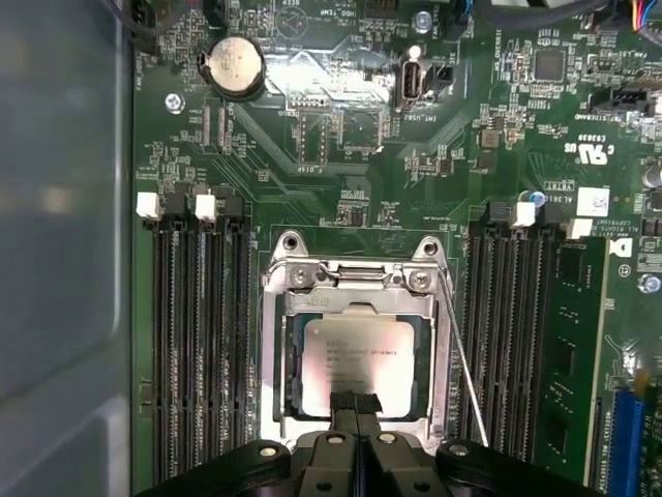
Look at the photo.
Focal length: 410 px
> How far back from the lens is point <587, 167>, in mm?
166 millimetres
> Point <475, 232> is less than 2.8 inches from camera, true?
Nope
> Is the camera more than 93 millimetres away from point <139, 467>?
Yep
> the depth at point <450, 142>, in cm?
16.3 centimetres
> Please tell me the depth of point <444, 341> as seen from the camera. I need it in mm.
167 millimetres
